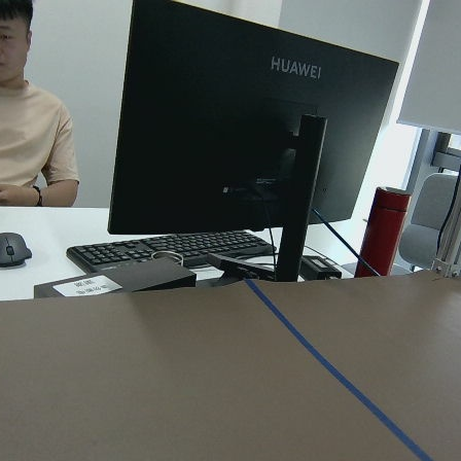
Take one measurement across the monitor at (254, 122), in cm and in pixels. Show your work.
Real size ≈ 31.4 cm
Opposite edges: (243, 229), (266, 25)
Size in pixels = sqrt((266 - 243)^2 + (229 - 25)^2) = 205 px
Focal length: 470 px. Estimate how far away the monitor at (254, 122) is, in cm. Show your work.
Depth = focal length * real size / size in pixels = 470 * 31.4 / 205 = 72.0 cm
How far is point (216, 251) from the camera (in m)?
1.01
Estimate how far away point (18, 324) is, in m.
0.48
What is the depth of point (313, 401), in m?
0.44
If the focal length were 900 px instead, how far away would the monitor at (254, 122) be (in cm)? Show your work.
Depth = focal length * real size / size in pixels = 900 * 31.4 / 205 = 137.9 cm
